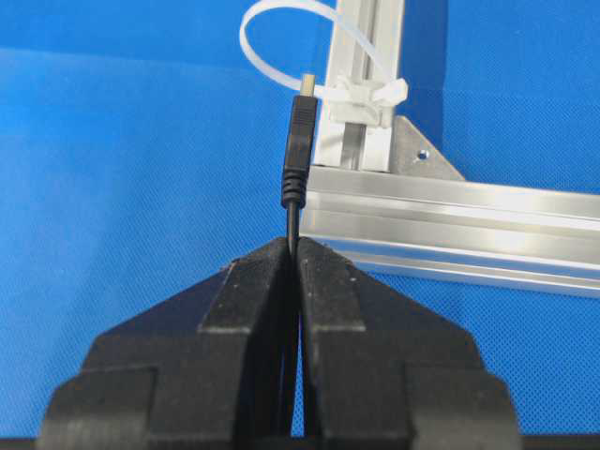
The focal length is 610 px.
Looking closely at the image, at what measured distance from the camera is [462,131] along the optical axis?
0.268 meters

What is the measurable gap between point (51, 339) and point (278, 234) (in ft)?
0.318

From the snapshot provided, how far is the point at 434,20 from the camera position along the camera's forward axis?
29.8 centimetres

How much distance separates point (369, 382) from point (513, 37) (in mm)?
264

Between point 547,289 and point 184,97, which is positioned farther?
point 184,97

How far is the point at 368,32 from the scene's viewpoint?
26.5 centimetres

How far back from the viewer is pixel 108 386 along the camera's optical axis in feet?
0.227

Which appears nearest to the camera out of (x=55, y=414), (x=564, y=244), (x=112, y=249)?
(x=55, y=414)

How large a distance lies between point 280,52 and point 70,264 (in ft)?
0.452

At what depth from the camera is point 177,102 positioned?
0.281 meters

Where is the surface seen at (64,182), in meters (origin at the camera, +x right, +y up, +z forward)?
(-0.101, 0.022, 0.264)

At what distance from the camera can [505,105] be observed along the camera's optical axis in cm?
27.3

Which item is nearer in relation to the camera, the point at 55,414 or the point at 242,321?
the point at 55,414

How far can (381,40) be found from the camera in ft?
0.848

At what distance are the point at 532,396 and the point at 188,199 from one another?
6.06 inches

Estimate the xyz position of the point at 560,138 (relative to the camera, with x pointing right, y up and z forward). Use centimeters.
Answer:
(11.5, 4.1, 26.5)

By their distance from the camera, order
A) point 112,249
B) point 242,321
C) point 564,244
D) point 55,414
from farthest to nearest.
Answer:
point 112,249 → point 564,244 → point 242,321 → point 55,414

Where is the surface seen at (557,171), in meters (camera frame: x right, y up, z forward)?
(0.111, 0.026, 0.258)

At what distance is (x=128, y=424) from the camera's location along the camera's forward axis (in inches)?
2.53

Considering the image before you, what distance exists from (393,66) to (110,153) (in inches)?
5.05

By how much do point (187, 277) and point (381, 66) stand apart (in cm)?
11.0

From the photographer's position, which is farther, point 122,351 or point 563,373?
point 563,373

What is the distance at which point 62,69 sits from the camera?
0.958ft
